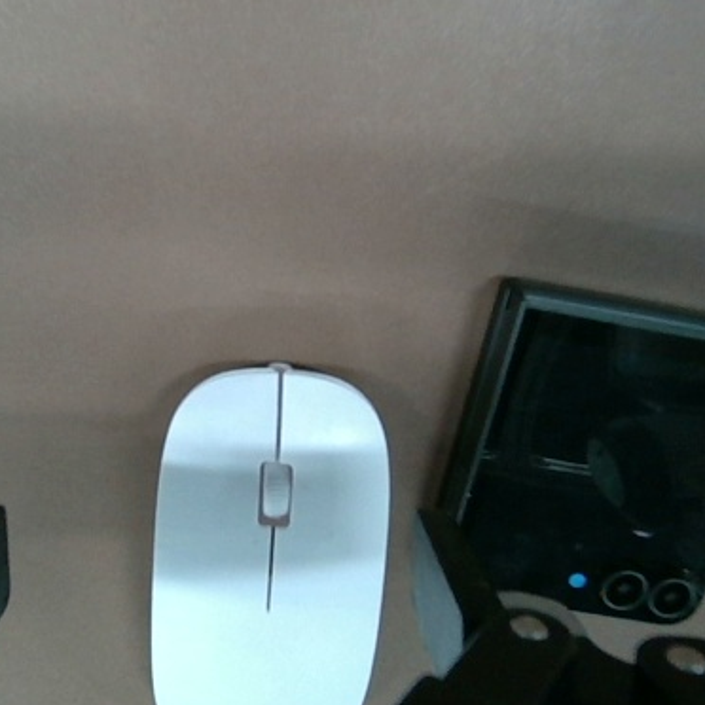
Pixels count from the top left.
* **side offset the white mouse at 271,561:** right by 1.4 centimeters
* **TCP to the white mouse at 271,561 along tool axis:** 1.0 centimeters
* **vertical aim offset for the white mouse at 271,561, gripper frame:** down by 0.7 centimeters
